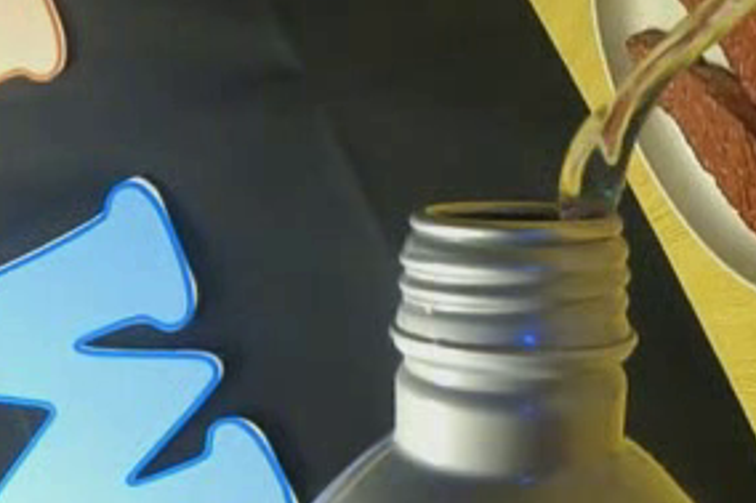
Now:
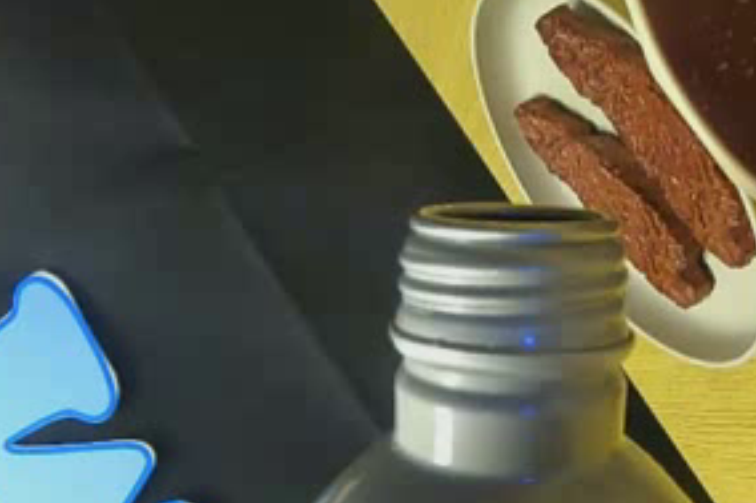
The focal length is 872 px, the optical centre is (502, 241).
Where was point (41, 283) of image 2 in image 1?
[134, 188]
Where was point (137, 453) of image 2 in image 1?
[204, 364]
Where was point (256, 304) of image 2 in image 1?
[346, 229]
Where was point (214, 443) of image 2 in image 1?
[281, 360]
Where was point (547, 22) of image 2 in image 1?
out of view
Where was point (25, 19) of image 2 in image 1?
out of view
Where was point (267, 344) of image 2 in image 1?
[351, 269]
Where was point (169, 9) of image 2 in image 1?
out of view
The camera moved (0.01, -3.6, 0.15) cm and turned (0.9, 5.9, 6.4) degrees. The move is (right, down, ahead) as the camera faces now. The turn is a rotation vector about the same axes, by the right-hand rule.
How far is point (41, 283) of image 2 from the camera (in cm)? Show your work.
In image 1: (134, 188)
Lens distortion: too large to triangulate
Estimated depth ≈ 60.2 cm
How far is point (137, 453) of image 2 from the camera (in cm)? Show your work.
In image 1: (204, 364)
Lens distortion: too large to triangulate
Estimated depth ≈ 58.4 cm
